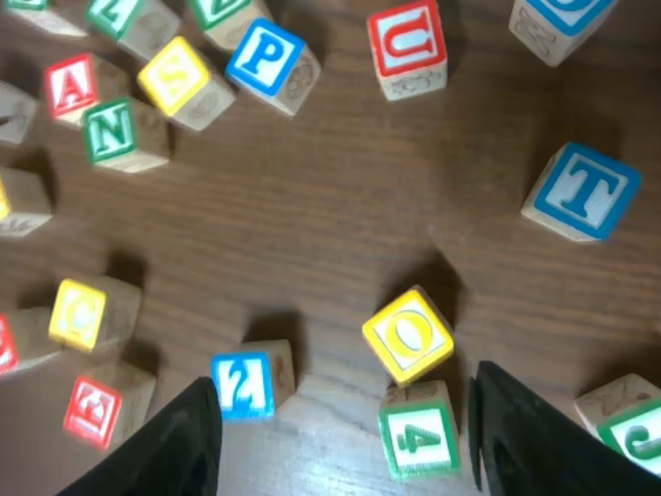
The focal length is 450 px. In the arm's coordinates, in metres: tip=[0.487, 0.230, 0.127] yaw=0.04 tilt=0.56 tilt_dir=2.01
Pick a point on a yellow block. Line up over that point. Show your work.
Yellow block: pixel (409, 338)
Where the gripper would land: (389, 346)
Gap right in the image ≈ 0.008 m
Gap up in the image ≈ 0.004 m
Image right, in the arm's axes = (cos(yaw), sin(yaw)) = (cos(0.04), sin(0.04)) = (0.999, 0.040)
Image up, in the arm's axes = (-sin(yaw), cos(yaw)) = (-0.040, 0.999)
Move = gap right × image right + gap up × image up = 0.008 × (0.999, 0.040) + 0.004 × (-0.040, 0.999) = (0.008, 0.004) m
Goal = tip + move = (0.487, 0.230) + (0.008, 0.004) = (0.495, 0.234) m
Length of the move = √(0.008² + 0.004²) = 0.009 m
Lined up before moving (within 0.02 m)? 0.009 < 0.02, so yes
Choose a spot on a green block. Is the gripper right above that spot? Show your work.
Green block: pixel (417, 433)
Where the gripper would land: (389, 346)
Gap right in the image ≈ 0.012 m
Gap up in the image ≈ -0.036 m
Image right, in the arm's axes = (cos(yaw), sin(yaw)) = (cos(0.04), sin(0.04)) = (0.999, 0.040)
Image up, in the arm's axes = (-sin(yaw), cos(yaw)) = (-0.040, 0.999)
Move = gap right × image right + gap up × image up = 0.012 × (0.999, 0.040) + (-0.036) × (-0.040, 0.999) = (0.013, -0.035) m
Goal = tip + move = (0.487, 0.230) + (0.013, -0.035) = (0.500, 0.195) m
Length of the move = √(0.013² + (-0.035)²) = 0.037 m
Lined up (within 0.02 m)? 0.037 ≥ 0.02, so no
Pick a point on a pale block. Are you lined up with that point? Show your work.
Pale block: pixel (112, 393)
Where the gripper would land: (389, 346)
Gap right in the image ≈ -0.142 m
Gap up in the image ≈ -0.030 m
Image right, in the arm's axes = (cos(yaw), sin(yaw)) = (cos(0.04), sin(0.04)) = (0.999, 0.040)
Image up, in the arm's axes = (-sin(yaw), cos(yaw)) = (-0.040, 0.999)
Move = gap right × image right + gap up × image up = -0.142 × (0.999, 0.040) + (-0.030) × (-0.040, 0.999) = (-0.141, -0.036) m
Goal = tip + move = (0.487, 0.230) + (-0.141, -0.036) = (0.346, 0.194) m
Length of the move = √((-0.141)² + (-0.036)²) = 0.146 m
Lined up (within 0.02 m)? 0.146 ≥ 0.02, so no
